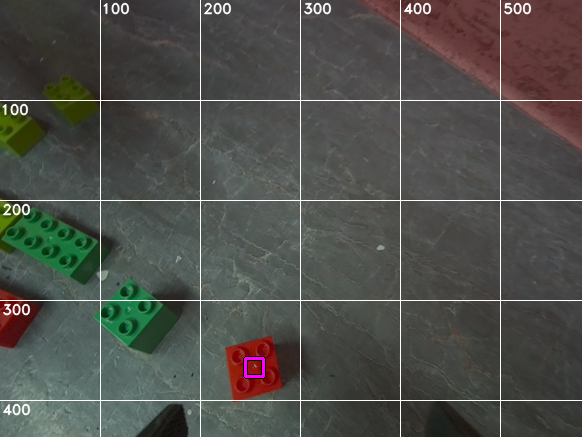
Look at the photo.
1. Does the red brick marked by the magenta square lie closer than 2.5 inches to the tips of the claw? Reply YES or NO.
NO
